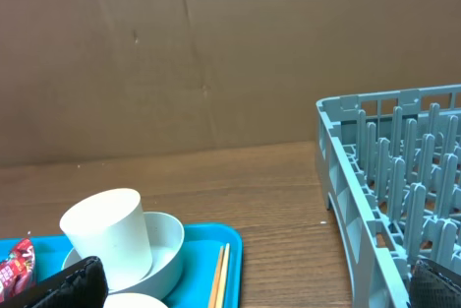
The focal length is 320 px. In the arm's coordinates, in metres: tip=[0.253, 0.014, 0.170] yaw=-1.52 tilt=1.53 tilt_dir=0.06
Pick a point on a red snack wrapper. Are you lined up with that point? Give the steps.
Red snack wrapper: at (11, 277)
Going straight down, the gripper lands: below the picture
Gap right in the picture ≈ -0.279 m
Gap up in the picture ≈ 0.166 m
Picture right, in the arm's axes = (cos(yaw), sin(yaw)) = (cos(-1.52), sin(-1.52)) = (0.051, -0.999)
Picture up, in the arm's axes = (-sin(yaw), cos(yaw)) = (0.999, 0.051)
Move = gap right * picture right + gap up * picture up = -0.279 * (0.051, -0.999) + 0.166 * (0.999, 0.051) = (0.152, 0.287) m
Target = tip + move = (0.253, 0.014) + (0.152, 0.287) = (0.405, 0.301) m
Length of the move = sqrt(0.152^2 + 0.287^2) = 0.325 m
Lined up (within 0.02 m)? 0.325 >= 0.02, so no
